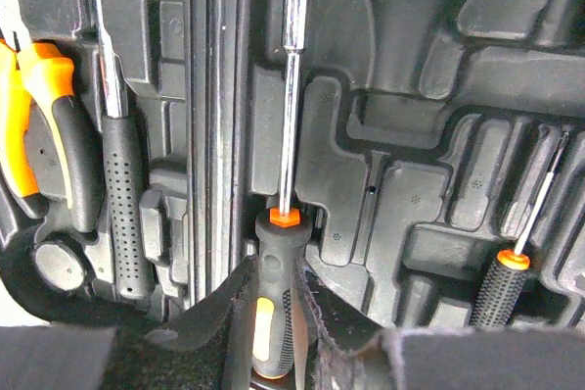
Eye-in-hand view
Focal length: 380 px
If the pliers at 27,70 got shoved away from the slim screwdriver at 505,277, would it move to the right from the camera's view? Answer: no
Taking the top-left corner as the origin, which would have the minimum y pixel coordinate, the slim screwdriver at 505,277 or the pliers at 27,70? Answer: the pliers
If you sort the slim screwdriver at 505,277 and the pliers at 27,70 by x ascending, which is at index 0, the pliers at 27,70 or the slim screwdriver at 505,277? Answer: the pliers
